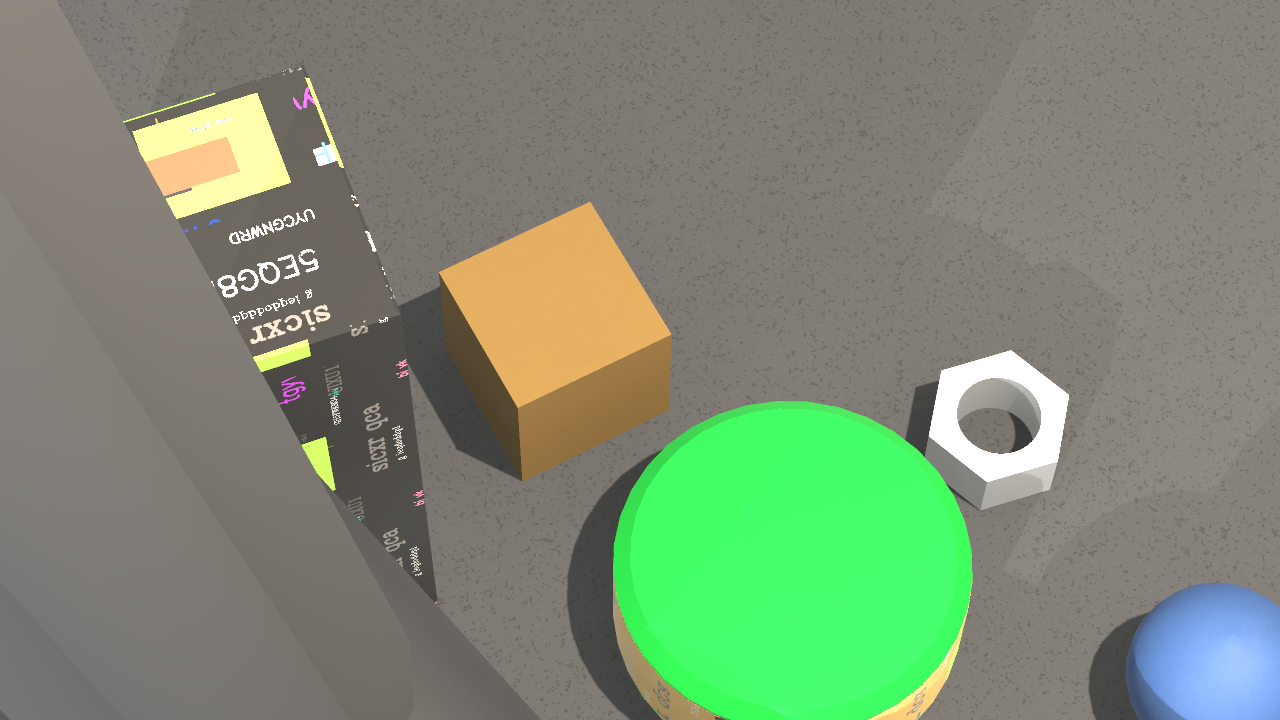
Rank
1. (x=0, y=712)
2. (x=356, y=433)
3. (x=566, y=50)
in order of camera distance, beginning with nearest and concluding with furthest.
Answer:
(x=0, y=712), (x=356, y=433), (x=566, y=50)

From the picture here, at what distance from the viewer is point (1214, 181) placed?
85.5cm

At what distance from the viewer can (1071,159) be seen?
2.813 ft

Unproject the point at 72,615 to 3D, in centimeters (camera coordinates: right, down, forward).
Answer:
(-8.1, 3.6, 46.6)

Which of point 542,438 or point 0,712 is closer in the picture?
point 0,712

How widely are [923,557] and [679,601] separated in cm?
5.9

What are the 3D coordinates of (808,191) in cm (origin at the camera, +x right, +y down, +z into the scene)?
(4.4, -4.4, 85.2)

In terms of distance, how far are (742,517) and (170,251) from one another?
0.353 metres

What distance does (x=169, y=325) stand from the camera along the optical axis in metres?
0.431

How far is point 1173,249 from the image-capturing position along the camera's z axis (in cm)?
84.5

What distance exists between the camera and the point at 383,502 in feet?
2.380

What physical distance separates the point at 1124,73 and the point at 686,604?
208 millimetres

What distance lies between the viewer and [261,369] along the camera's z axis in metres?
0.651

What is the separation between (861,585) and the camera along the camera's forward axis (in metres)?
0.764

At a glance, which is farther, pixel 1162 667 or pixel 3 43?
pixel 1162 667

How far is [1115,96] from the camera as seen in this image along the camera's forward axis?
86.6cm

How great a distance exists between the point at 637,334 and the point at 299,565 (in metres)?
0.276
